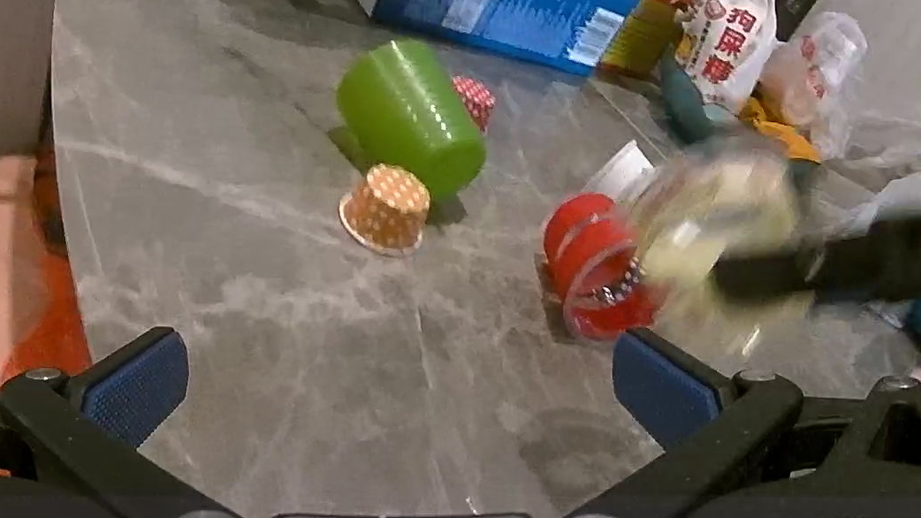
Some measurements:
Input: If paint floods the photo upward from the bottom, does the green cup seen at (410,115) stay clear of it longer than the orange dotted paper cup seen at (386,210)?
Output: Yes
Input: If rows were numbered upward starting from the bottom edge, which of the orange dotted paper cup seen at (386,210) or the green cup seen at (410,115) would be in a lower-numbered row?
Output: The orange dotted paper cup
